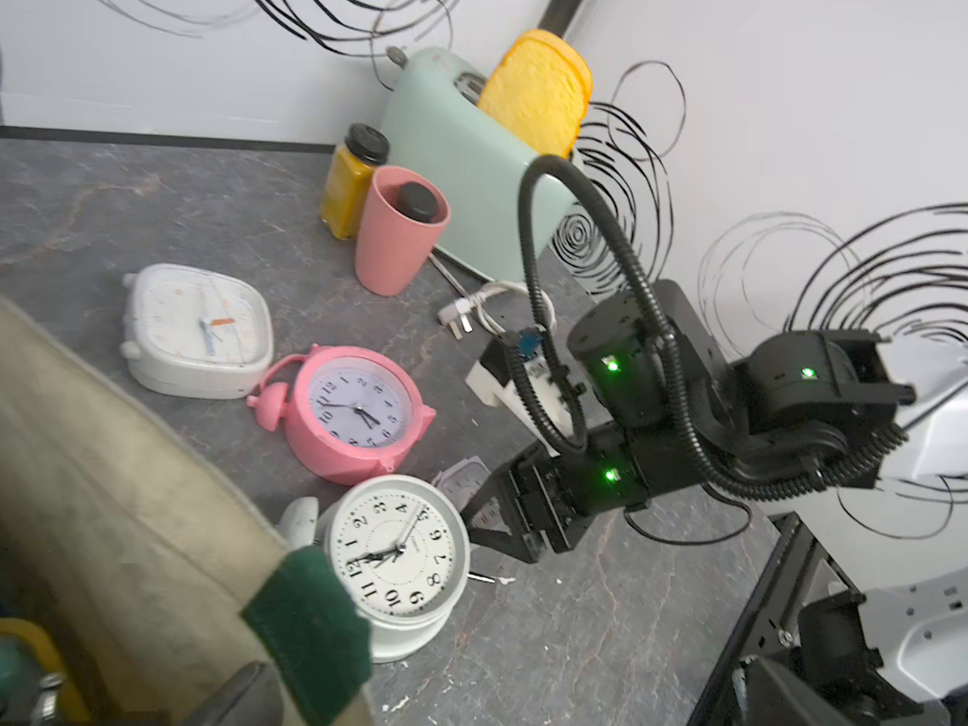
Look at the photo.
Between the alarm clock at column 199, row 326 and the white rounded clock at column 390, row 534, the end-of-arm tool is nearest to the white rounded clock.
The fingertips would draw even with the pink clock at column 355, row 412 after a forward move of 12 inches.
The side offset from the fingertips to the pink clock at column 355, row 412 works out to 5 inches left.
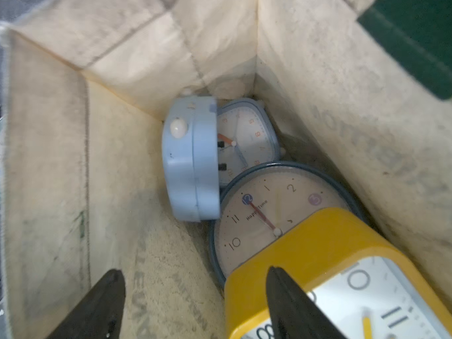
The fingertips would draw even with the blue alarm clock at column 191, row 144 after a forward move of 3 inches.
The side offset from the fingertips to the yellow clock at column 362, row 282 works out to 3 inches right.
